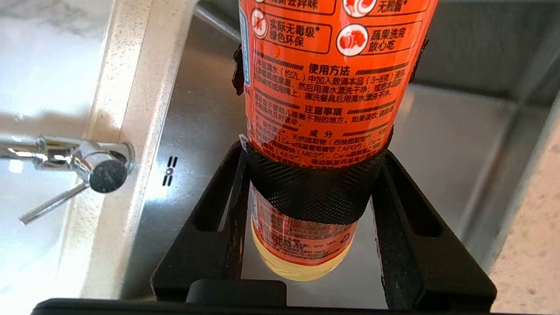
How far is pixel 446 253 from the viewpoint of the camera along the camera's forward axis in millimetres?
78

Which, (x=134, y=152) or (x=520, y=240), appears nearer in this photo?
(x=520, y=240)

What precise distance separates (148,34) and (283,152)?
1.422 ft

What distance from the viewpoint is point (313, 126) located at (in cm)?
8.5

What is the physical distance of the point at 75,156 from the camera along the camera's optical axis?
1.171 feet

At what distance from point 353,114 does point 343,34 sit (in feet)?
0.075

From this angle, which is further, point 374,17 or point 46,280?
point 46,280

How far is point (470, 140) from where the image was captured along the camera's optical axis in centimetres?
35.5

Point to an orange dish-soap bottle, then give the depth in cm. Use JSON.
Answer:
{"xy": [326, 87], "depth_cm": 7.7}

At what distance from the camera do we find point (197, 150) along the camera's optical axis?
0.461 m

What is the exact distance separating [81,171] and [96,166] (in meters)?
0.023

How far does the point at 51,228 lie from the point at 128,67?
278 millimetres

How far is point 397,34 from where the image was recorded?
0.232 feet

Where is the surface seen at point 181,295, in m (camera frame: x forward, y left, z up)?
(0.072, 0.025, -0.035)

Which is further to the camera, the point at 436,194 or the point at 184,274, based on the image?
the point at 436,194

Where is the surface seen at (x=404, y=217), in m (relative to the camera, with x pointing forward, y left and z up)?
(0.089, -0.039, -0.018)

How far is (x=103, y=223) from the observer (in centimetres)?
46.7

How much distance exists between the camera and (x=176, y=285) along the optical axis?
72mm
